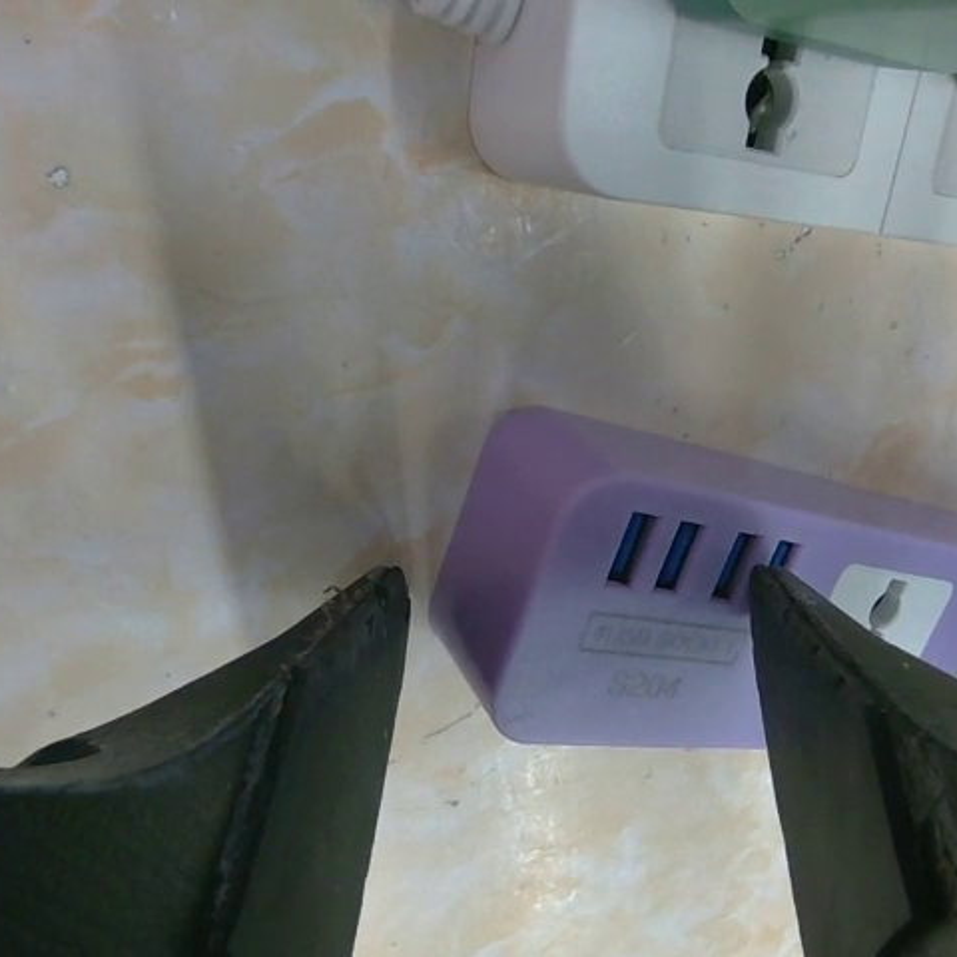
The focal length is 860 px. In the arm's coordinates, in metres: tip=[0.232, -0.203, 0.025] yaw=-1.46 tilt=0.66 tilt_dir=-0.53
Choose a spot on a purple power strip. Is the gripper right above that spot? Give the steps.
Purple power strip: pixel (617, 523)
Where the gripper would land: (576, 590)
Gap right in the picture ≈ 0.000 m
Gap up in the picture ≈ 0.018 m
Picture right, in the arm's axes = (cos(yaw), sin(yaw)) = (cos(-1.46), sin(-1.46)) = (0.111, -0.994)
Picture up, in the arm's axes = (-sin(yaw), cos(yaw)) = (0.994, 0.111)
Move = gap right × picture right + gap up × picture up = 0.000 × (0.111, -0.994) + 0.018 × (0.994, 0.111) = (0.018, 0.002) m
New position = tip + move = (0.232, -0.203) + (0.018, 0.002) = (0.250, -0.201) m
Length of the move = √(0.018² + 0.002²) = 0.018 m
Lined up (within 0.02 m)? 0.018 < 0.02, so yes
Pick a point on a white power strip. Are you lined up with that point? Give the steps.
White power strip: pixel (623, 88)
Where the gripper would land: (576, 590)
Gap right in the picture ≈ -0.002 m
Gap up in the picture ≈ 0.078 m
Picture right, in the arm's axes = (cos(yaw), sin(yaw)) = (cos(-1.46), sin(-1.46)) = (0.111, -0.994)
Picture up, in the arm's axes = (-sin(yaw), cos(yaw)) = (0.994, 0.111)
Move = gap right × picture right + gap up × picture up = -0.002 × (0.111, -0.994) + 0.078 × (0.994, 0.111) = (0.077, 0.011) m
New position = tip + move = (0.232, -0.203) + (0.077, 0.011) = (0.309, -0.192) m
Length of the move = √(0.077² + 0.011²) = 0.078 m
Lined up (within 0.02 m)? 0.078 ≥ 0.02, so no
